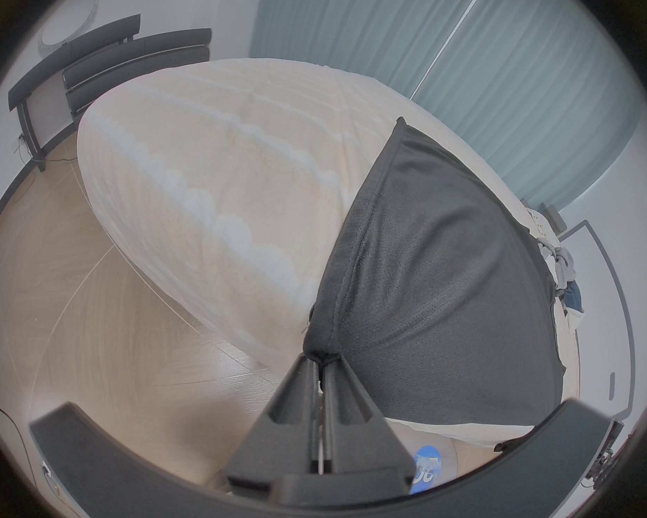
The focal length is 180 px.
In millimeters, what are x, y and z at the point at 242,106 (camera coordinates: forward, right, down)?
(141, -82, -156)

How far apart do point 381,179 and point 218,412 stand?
555mm

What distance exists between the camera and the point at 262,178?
106 millimetres

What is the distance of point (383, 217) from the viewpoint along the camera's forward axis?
132 millimetres

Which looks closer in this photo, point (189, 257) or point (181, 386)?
point (189, 257)

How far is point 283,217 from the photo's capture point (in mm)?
99

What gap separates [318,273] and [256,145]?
4.18 inches

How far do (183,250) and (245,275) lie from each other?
44 mm

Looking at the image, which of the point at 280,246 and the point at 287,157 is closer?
the point at 280,246

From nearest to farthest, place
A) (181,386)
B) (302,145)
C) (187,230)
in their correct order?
(187,230), (302,145), (181,386)

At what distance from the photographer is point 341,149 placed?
15.3 centimetres

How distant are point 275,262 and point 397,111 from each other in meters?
0.532

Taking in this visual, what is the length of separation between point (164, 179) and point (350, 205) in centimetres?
12.5

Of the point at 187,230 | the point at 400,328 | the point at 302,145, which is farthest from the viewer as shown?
the point at 302,145

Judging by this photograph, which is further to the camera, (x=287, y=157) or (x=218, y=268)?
(x=287, y=157)

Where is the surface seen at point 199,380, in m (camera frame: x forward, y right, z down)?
(0.327, -0.298, 0.294)

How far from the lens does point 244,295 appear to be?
0.090m

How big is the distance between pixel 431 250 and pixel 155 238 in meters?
0.213

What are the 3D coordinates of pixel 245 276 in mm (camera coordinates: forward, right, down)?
(88, -40, 9)

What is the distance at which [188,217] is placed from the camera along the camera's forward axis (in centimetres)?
8.6

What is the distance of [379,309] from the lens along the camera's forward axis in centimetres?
10.2

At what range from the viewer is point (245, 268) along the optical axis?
0.088m

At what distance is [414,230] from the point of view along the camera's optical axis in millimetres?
133
